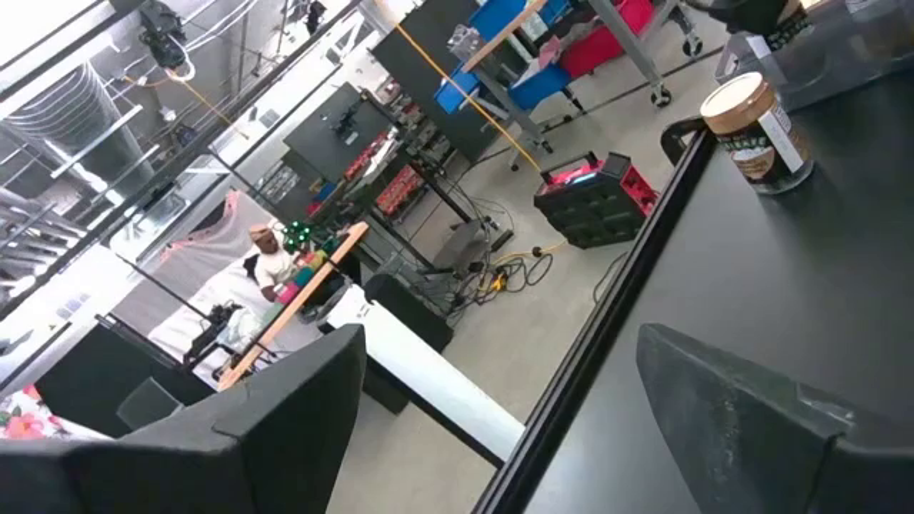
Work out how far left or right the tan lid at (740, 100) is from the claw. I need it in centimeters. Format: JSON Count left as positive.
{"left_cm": -24.3}
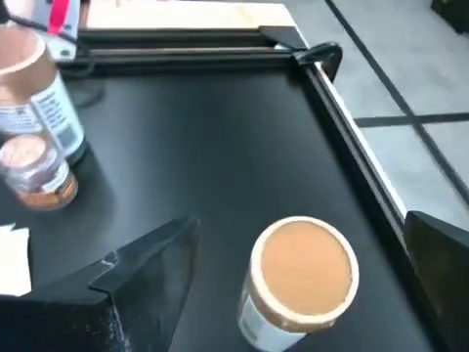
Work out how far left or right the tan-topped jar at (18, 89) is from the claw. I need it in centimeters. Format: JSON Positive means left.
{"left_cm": 19.6}
